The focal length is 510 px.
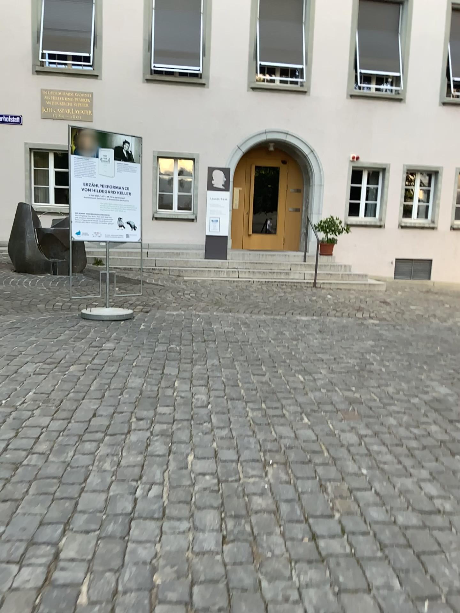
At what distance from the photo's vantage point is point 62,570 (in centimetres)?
176

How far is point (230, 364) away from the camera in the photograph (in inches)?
175

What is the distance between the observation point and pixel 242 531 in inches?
81.0

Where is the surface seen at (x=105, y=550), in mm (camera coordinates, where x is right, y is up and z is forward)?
(-454, -922, 1870)

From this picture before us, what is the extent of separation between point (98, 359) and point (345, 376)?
2.12 m

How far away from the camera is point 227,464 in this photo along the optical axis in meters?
2.61

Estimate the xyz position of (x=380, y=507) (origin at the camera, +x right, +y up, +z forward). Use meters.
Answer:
(0.70, -0.96, 2.35)

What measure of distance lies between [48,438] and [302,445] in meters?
1.41

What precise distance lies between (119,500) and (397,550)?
1.16m

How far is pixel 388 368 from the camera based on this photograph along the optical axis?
485cm

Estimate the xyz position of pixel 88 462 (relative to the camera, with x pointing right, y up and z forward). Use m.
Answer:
(-0.69, -0.80, 2.51)

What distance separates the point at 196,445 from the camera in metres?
2.79

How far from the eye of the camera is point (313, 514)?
7.30ft

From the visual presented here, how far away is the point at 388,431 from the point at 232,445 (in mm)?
1100

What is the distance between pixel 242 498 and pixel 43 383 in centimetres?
190

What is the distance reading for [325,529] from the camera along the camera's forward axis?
213cm

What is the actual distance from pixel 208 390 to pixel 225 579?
197 centimetres

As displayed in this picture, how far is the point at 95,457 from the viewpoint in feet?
8.41
